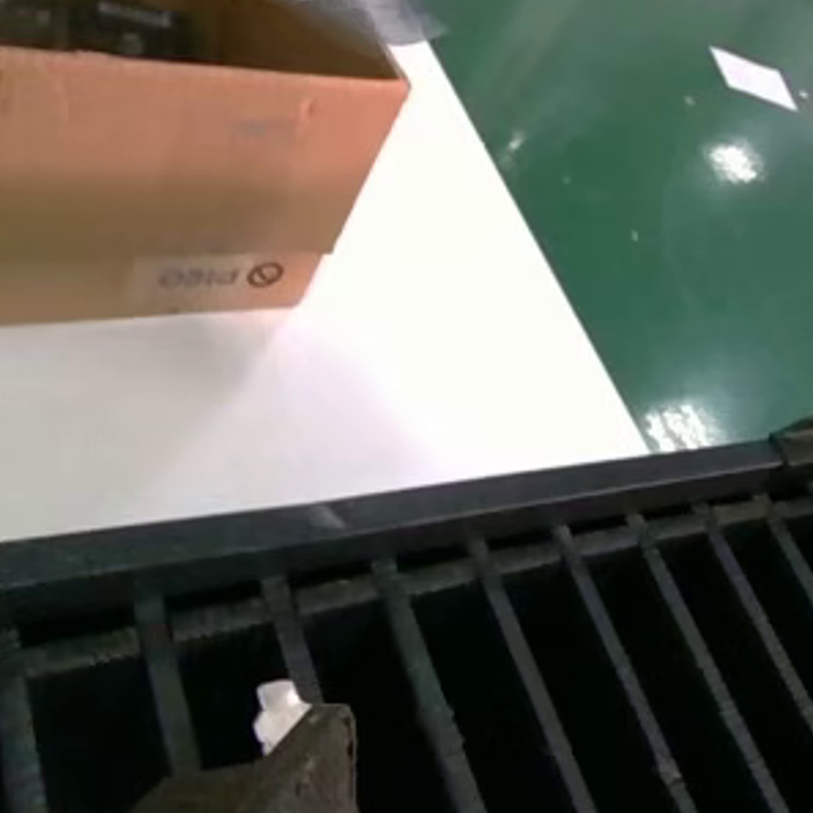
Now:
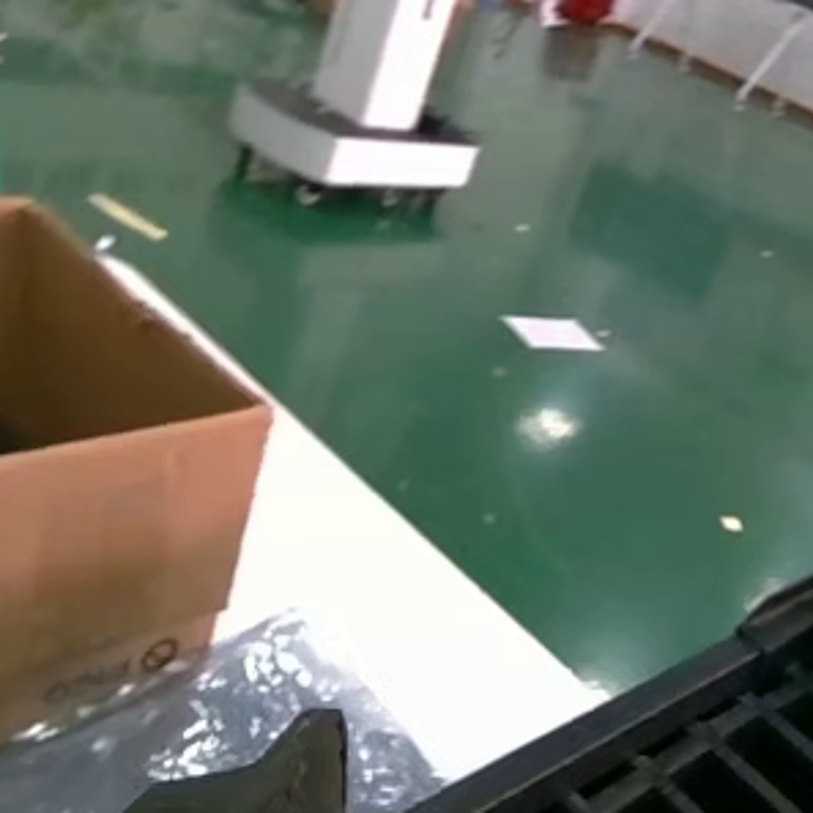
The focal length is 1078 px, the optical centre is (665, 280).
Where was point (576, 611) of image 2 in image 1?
[685, 346]
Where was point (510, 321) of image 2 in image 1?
[717, 54]
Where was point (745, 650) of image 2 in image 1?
[771, 457]
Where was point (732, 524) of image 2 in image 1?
out of view
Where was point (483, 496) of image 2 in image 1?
[636, 214]
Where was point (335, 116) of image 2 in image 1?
out of view
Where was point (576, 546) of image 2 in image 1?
[706, 288]
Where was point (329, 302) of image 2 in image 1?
out of view
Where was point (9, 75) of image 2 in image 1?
out of view
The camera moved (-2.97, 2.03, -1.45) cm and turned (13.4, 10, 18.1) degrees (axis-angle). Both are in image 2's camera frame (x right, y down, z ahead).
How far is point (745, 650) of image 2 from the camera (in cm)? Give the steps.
In image 1: (771, 457)
Lens distortion: small
Corrected for the turn = (771, 457) rotated by (-13.4, -10, -18.1) degrees = (680, 710)
Disparity in x = 680 - 745 = -65 px
Pixels from centre = 680 - 665 = 15 px
Depth = (focal length × move right - pixels from centre × move ahead) / disparity = (1078 × (-2.97) - 15 × (-1.45)) / (-65) = (-3201.66 - (-21.75)) / (-65) = -3179.91 / (-65) = 48.9 cm
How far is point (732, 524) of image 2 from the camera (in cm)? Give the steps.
In image 1: out of view, so can't triangulate
Depth by eye ≈ 238.7 cm
